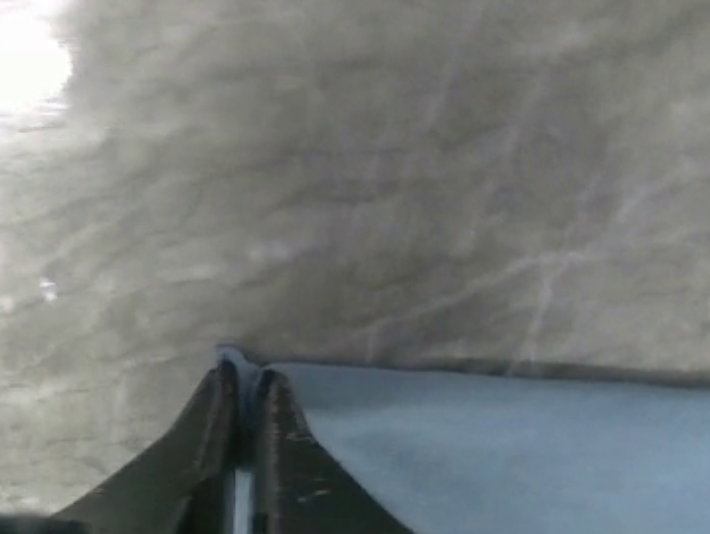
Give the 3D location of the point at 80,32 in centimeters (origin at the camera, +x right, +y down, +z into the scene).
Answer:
(-4.0, -3.4, 11.0)

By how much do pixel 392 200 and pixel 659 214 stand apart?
5.0cm

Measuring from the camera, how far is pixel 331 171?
12.9 centimetres

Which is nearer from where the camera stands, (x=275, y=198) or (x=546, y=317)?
(x=275, y=198)

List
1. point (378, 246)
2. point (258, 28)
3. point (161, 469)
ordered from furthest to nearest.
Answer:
point (378, 246)
point (258, 28)
point (161, 469)

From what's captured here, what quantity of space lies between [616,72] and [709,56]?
1.5 cm

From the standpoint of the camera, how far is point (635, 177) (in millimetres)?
140

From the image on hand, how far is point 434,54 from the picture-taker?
0.400ft

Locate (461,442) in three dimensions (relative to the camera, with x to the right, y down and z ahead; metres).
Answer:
(0.023, 0.038, 0.167)

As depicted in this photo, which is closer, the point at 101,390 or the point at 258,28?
the point at 258,28

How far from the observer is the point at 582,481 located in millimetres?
180

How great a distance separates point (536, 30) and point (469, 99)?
14 millimetres

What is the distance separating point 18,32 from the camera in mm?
109

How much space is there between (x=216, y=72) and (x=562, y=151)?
59 mm

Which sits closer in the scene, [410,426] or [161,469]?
[161,469]

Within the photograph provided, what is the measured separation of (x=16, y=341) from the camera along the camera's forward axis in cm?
13.7

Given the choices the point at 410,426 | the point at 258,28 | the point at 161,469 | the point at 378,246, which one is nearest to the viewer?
the point at 161,469

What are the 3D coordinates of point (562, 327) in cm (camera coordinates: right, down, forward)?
(4.1, 1.2, 15.7)

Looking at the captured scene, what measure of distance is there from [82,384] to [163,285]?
0.03 m

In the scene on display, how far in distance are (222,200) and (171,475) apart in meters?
0.05

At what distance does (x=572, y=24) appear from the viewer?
12.3 cm

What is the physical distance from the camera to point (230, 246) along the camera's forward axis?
0.13 meters

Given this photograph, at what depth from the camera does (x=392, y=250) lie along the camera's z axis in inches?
5.52
